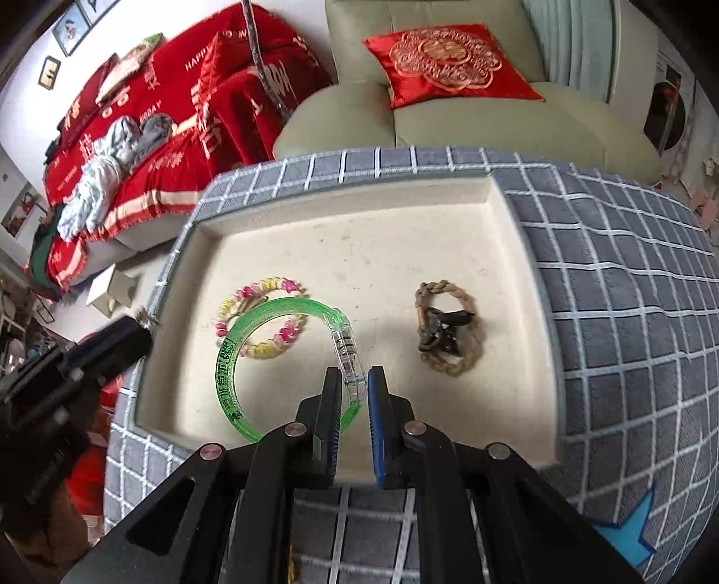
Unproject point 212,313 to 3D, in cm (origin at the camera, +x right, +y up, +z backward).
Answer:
(-12.4, -0.6, -22.5)

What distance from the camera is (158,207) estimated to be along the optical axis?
787 mm

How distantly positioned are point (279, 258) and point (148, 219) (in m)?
1.02

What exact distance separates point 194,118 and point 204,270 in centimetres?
122.0

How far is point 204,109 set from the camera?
52.0cm

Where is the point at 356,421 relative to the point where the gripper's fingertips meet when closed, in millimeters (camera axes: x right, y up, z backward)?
(2, -34, -31)

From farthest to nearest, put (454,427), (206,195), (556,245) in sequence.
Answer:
(206,195)
(556,245)
(454,427)

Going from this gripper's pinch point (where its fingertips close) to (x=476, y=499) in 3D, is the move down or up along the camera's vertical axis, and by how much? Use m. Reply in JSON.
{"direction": "down", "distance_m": 0.019}

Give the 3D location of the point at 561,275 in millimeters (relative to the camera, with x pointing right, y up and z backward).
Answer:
(162, 25, -169)

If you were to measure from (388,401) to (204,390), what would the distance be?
168 mm

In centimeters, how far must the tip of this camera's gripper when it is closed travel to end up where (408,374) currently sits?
4.9

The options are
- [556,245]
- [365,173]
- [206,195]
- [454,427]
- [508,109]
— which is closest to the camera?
[454,427]

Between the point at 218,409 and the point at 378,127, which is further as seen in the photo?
the point at 378,127

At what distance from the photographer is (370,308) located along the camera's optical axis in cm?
19.1

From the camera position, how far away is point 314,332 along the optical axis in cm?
19.3

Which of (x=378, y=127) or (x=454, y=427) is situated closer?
(x=454, y=427)

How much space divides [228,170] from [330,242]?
0.66m

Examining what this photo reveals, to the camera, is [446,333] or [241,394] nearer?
[446,333]

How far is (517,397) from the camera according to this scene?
0.466 feet

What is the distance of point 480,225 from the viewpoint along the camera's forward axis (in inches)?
8.02

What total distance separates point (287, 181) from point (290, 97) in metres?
0.76

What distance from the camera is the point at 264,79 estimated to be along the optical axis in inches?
20.38

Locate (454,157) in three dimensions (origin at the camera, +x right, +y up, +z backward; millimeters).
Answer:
(111, 162, -252)

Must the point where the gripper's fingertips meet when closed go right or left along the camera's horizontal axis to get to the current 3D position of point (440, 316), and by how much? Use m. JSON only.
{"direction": "right", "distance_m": 0.049}

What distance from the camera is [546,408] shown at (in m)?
0.12

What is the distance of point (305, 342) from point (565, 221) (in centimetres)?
24.9

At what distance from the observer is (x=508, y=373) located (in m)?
0.15
